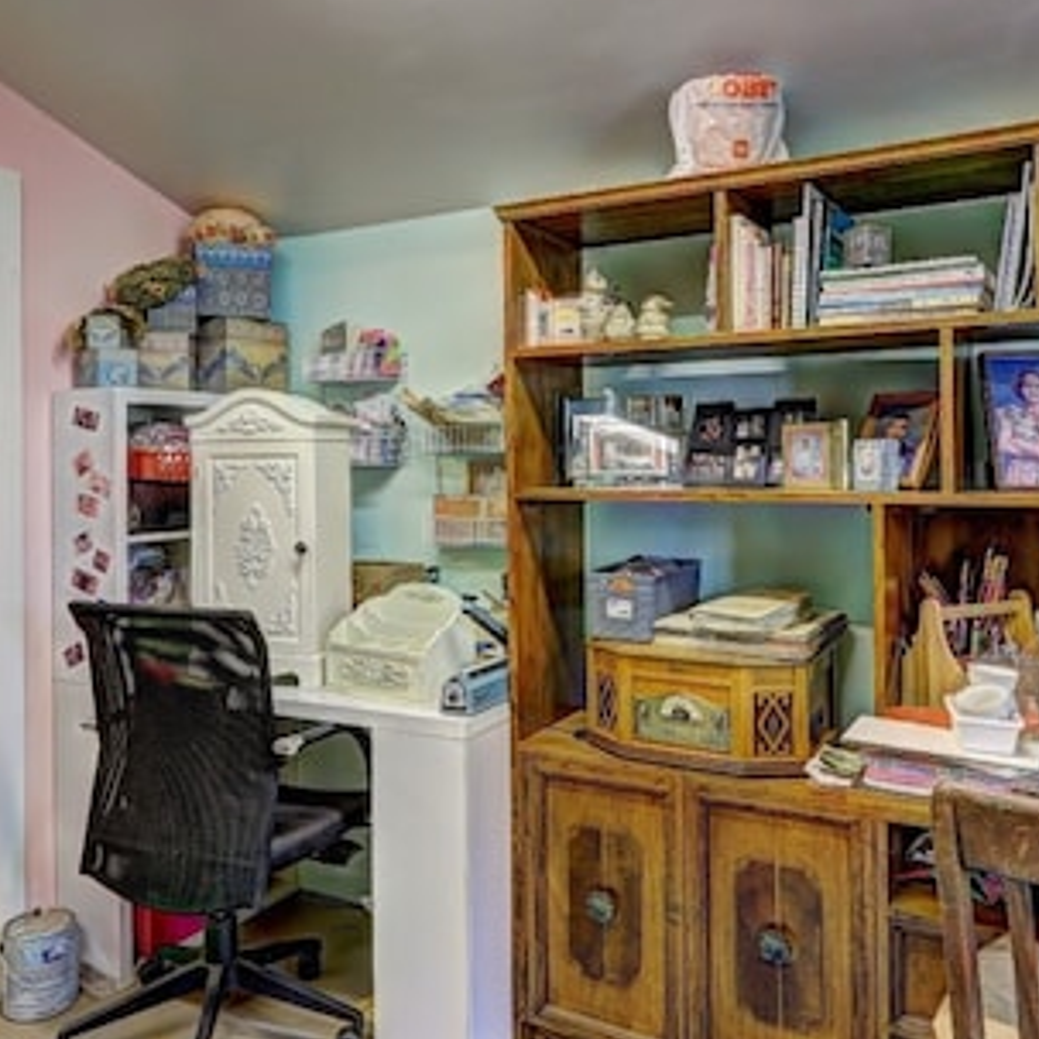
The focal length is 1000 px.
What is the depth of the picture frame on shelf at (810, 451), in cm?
211.5
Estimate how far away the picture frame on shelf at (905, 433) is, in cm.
206.1
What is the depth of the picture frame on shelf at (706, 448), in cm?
228.5
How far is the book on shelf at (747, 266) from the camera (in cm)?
210.7
